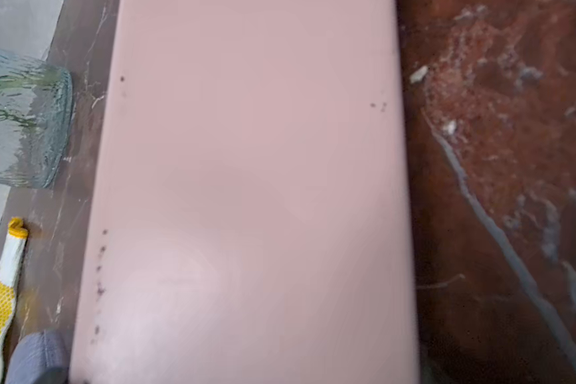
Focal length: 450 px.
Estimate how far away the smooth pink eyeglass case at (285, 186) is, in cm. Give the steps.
Real span ≈ 5.9 cm
Edge pixels: (96, 186), (406, 186)
Apparent span = 406 - 96 = 310 px
Depth = focal length × real span / apparent span = 450 × 5.9 / 310 = 8.6 cm
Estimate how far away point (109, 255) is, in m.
0.085
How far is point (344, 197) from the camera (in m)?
0.082
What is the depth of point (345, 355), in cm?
7.8
